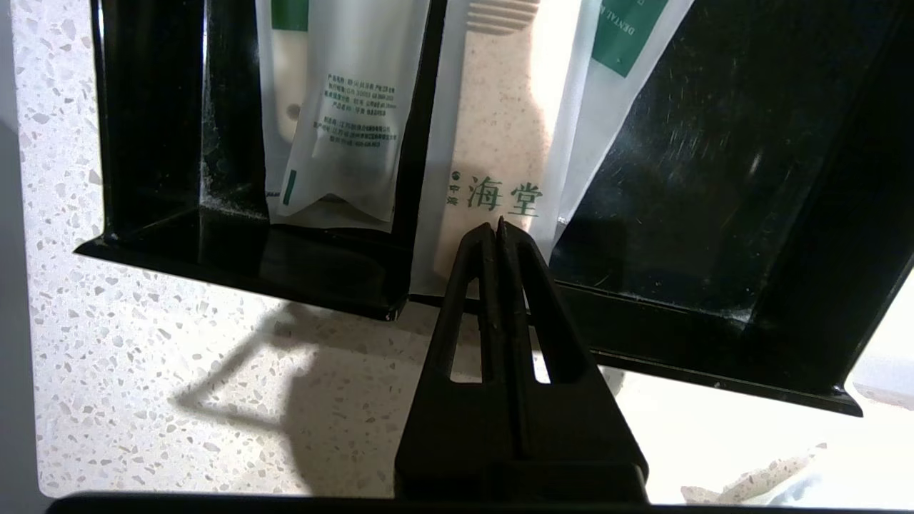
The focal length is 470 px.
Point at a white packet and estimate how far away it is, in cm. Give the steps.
Location: (375, 90)
Edge pixels: (304, 103), (406, 119)
Span in pixels = sqrt((406 - 304)**2 + (119 - 103)**2) = 103 px
Actual span ~ 2.9 cm
Distance from the camera = focal length * actual span / span in pixels = 470 * 2.9 / 103 = 13.2 cm
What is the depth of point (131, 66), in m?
0.12
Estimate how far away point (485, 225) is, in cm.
13.2
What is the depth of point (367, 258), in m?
0.15
